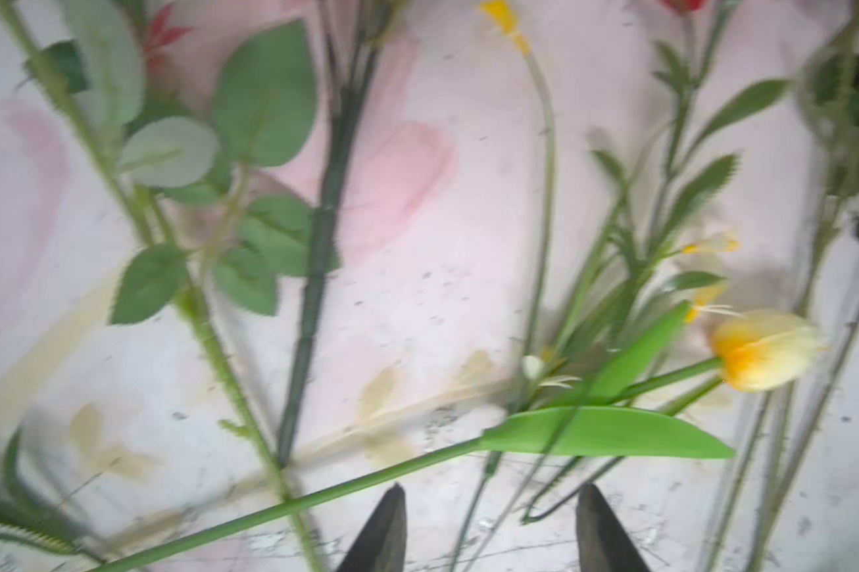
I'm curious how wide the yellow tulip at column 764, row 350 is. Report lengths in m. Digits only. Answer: 0.047
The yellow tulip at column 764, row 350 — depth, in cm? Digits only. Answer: 19.9
